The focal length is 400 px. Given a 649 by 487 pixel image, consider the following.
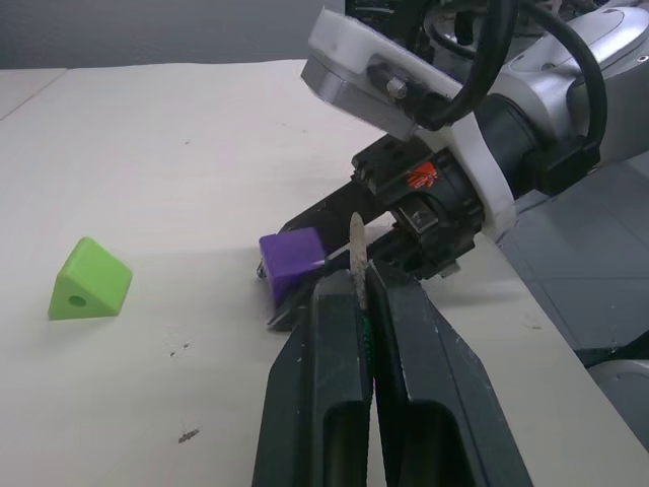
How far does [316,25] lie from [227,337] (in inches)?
5.19

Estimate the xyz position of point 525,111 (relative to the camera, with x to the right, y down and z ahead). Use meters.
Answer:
(0.084, -0.055, 0.165)

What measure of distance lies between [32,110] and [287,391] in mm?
480

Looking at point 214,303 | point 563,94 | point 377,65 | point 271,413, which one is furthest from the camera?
point 214,303

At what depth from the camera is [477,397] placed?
0.061 meters

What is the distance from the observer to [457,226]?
161 millimetres

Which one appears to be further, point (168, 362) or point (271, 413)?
point (168, 362)

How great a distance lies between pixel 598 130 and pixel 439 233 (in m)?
0.070

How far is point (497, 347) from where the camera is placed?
0.178 metres

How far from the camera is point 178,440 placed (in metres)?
0.144

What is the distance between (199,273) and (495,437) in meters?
0.183

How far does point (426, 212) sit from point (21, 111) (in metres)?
0.446

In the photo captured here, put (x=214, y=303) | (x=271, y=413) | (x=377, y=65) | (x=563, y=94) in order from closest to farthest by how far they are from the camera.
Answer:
1. (x=271, y=413)
2. (x=377, y=65)
3. (x=563, y=94)
4. (x=214, y=303)

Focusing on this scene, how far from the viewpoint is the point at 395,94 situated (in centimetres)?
13.0

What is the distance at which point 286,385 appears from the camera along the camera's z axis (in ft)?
0.214

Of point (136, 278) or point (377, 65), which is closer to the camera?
point (377, 65)

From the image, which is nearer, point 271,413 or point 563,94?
point 271,413

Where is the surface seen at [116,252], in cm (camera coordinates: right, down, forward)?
(-12.0, 0.6, 22.8)

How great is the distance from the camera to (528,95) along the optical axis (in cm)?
16.3

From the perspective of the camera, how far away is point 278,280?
176 millimetres

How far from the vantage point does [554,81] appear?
16.2 cm

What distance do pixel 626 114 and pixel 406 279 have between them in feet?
0.489

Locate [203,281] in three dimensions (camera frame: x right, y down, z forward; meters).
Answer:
(-0.064, 0.021, 0.209)
